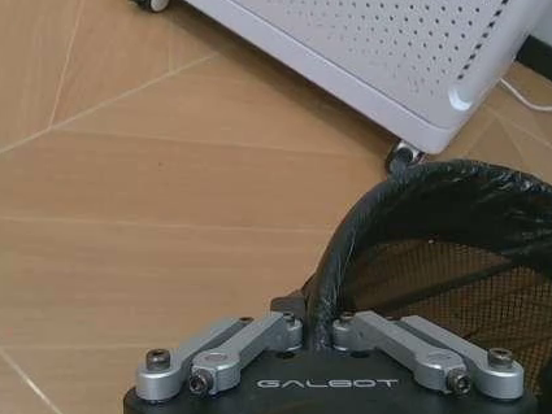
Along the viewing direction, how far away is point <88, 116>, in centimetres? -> around 65.3 cm
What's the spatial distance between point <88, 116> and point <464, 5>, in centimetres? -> around 46.8 cm
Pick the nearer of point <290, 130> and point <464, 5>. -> point <464, 5>
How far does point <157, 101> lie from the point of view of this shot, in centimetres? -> around 70.4 cm
